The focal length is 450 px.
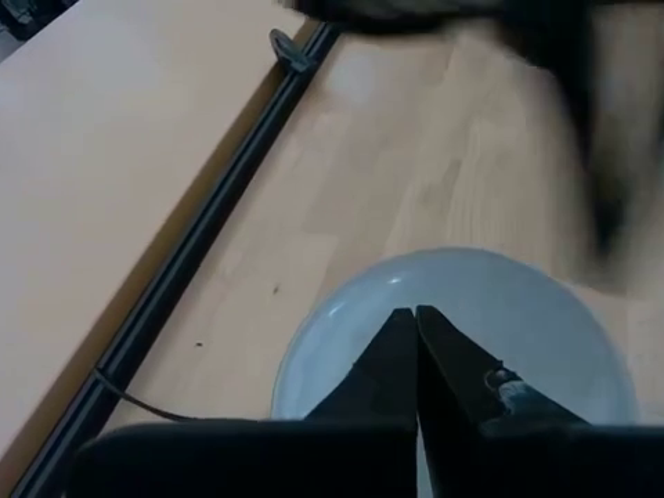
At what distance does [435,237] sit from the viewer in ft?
1.101

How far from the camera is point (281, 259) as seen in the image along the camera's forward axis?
1.230 ft

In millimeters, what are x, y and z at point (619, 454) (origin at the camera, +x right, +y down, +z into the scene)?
(23, 17, 34)

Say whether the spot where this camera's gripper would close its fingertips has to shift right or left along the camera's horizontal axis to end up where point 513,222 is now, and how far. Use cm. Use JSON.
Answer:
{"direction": "right", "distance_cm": 11.4}

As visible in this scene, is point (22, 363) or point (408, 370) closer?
point (408, 370)

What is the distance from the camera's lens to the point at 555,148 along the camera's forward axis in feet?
1.125

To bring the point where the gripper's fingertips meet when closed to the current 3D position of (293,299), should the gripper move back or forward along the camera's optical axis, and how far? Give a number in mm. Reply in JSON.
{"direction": "forward", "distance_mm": 240}

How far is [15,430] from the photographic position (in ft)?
1.128

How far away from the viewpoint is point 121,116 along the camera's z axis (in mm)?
533

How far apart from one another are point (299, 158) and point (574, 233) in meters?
0.255

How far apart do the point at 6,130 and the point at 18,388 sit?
0.396 metres

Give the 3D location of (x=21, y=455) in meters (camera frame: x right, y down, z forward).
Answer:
(-0.224, 0.150, 0.343)

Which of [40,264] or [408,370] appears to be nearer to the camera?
[408,370]

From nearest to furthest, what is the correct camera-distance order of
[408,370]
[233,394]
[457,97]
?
[408,370]
[233,394]
[457,97]

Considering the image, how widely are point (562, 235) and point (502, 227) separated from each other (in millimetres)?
41

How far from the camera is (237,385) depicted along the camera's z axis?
1.056 feet

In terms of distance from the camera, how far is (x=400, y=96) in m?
0.440

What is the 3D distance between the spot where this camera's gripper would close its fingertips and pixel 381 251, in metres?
0.239

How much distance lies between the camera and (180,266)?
395 mm

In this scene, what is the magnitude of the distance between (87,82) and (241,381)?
0.490 meters

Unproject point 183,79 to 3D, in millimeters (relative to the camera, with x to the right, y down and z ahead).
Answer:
(-170, -196, 535)

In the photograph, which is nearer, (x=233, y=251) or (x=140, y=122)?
(x=233, y=251)

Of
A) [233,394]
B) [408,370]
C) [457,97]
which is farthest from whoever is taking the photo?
[457,97]

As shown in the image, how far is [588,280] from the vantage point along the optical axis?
27.6cm

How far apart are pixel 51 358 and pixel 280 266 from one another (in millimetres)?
190

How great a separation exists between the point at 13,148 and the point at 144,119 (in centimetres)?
19.2

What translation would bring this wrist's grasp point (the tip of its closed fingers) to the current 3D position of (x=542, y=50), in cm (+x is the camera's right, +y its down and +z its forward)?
(4.1, -7.8, 1.8)
